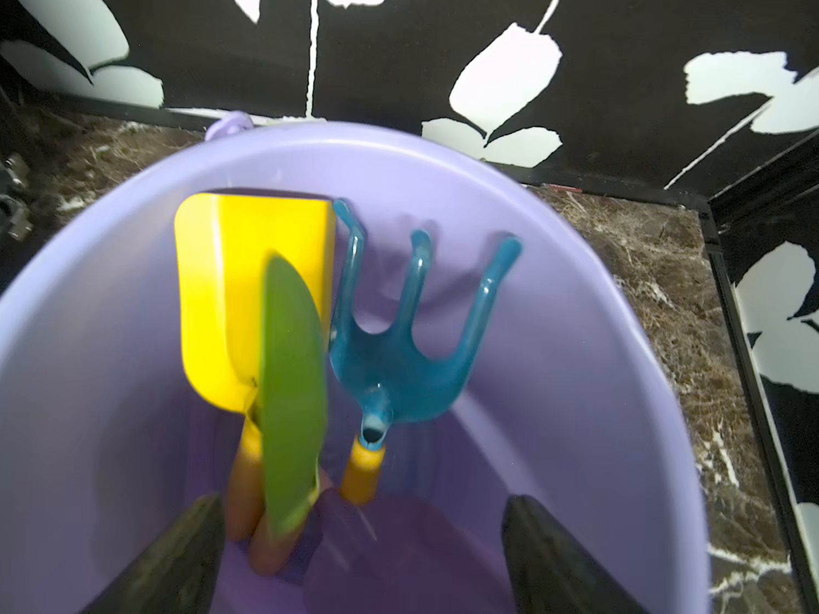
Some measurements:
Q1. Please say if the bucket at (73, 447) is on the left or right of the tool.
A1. I'd say left.

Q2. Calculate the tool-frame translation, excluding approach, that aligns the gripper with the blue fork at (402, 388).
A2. The gripper should go 0.020 meters to the right and 0.029 meters down.

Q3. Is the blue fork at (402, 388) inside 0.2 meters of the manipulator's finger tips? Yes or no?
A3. Yes.

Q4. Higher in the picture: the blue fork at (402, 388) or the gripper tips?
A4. The blue fork at (402, 388) is higher in the picture.

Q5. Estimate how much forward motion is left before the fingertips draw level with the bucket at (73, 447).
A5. About 0.025 meters, forward only.

